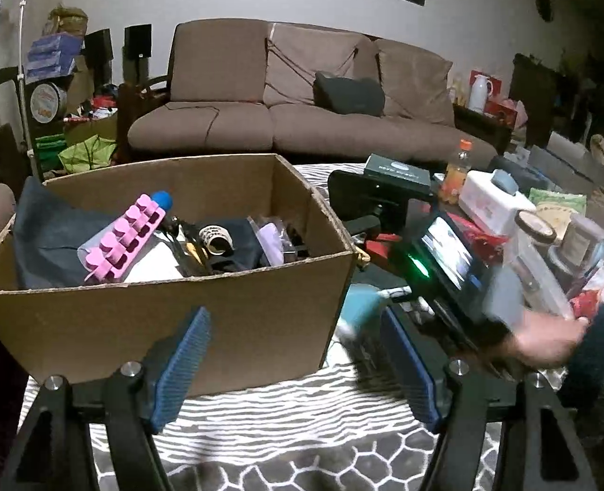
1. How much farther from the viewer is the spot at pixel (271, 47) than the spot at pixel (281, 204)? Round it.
About 39 inches
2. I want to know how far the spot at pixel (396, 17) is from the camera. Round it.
About 59 inches
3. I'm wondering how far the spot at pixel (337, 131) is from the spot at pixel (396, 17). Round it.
About 50 inches
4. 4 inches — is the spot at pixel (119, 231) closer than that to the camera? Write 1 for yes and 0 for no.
0
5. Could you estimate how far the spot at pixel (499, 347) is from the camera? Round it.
About 7 inches
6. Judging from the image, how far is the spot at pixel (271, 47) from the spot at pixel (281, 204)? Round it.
About 57 inches
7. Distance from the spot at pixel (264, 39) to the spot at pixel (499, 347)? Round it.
About 67 inches
